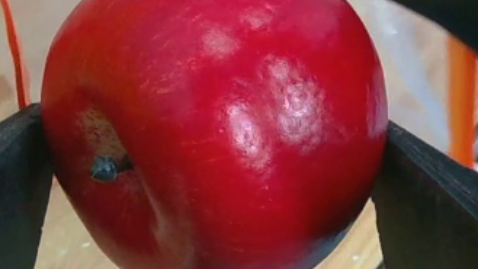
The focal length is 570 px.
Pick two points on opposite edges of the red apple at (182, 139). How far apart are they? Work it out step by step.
Actual span ≈ 7.3 cm
Opposite edges: (68, 197), (372, 45)
Apparent span = √((372 - 68)² + (197 - 45)²) = 340 px
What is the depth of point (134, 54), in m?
0.10
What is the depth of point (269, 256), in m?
0.10
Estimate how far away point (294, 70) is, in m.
0.10
